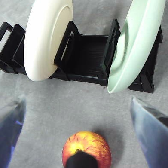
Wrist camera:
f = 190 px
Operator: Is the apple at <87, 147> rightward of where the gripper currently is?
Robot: Yes.
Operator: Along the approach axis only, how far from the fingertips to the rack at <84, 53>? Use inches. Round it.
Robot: 12 in.
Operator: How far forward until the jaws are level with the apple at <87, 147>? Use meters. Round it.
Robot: 0.10 m.
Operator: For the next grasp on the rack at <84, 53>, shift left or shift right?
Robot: Right.
